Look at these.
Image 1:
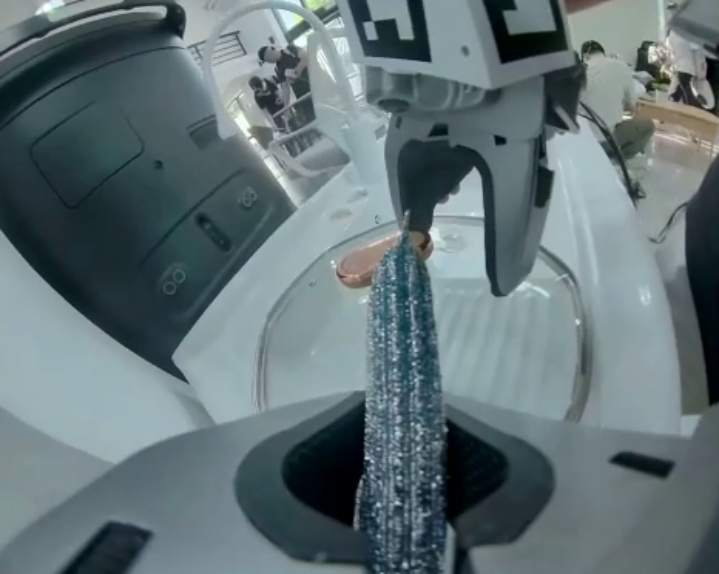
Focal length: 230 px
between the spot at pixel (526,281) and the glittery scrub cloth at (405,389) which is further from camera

The spot at pixel (526,281).

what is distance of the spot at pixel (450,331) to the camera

0.210 m.

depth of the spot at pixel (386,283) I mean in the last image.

0.081 m.

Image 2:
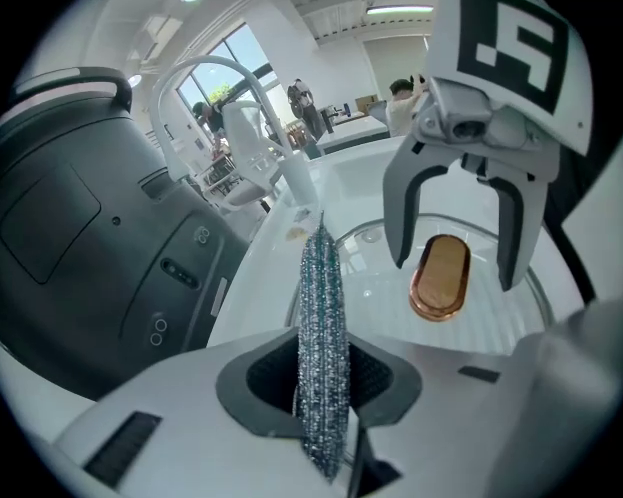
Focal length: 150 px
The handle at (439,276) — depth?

0.079 m.

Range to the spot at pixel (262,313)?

0.192 m.

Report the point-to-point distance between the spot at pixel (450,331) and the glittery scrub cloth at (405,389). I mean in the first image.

0.162 m.

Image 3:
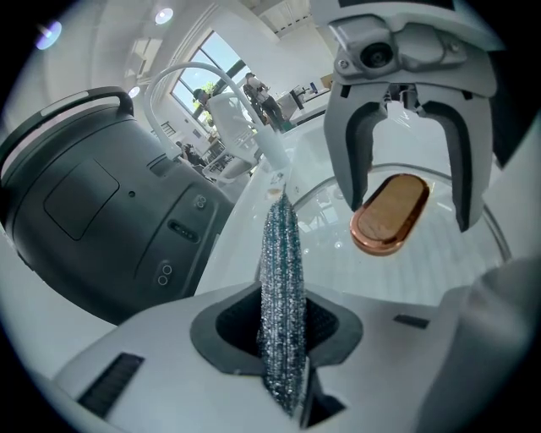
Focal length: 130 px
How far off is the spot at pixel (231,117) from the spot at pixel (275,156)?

0.798 m.

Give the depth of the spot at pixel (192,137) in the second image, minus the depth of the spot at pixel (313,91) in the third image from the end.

3.180 m.

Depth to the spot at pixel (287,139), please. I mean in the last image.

0.478 m.

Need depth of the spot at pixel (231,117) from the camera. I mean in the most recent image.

0.780 m.

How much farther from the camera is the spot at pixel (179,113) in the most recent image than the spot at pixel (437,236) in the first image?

3.800 m.

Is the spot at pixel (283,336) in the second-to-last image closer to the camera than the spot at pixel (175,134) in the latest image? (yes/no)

Yes.

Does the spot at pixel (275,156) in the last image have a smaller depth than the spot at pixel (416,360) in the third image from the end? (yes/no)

No.

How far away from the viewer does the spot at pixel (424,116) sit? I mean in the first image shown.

0.111 m.

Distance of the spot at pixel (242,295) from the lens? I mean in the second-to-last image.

0.212 m.

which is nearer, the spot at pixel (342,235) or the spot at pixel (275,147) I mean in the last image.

The spot at pixel (342,235).

